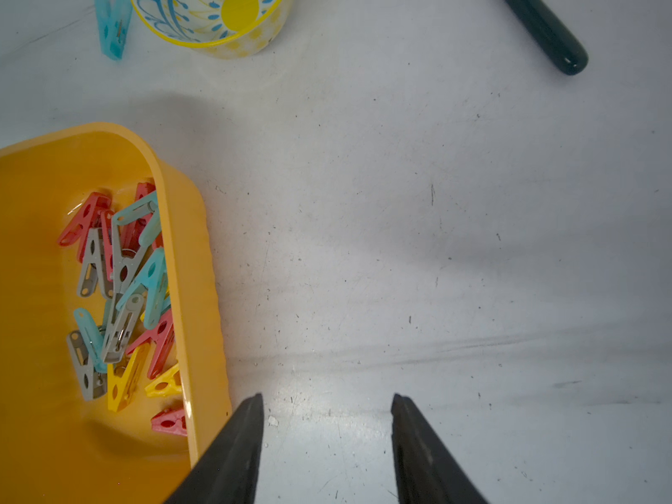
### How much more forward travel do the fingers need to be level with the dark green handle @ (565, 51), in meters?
~0.156 meters

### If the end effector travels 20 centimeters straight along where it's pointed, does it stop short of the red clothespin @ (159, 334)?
no

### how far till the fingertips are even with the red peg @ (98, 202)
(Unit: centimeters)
~16.4 centimeters

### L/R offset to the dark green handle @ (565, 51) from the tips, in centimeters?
15.1 centimeters right

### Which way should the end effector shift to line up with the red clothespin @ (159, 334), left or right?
left

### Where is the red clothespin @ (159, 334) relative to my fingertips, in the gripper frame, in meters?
0.134 meters left, 0.064 meters down, 0.106 meters forward

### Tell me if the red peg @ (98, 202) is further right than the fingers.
no

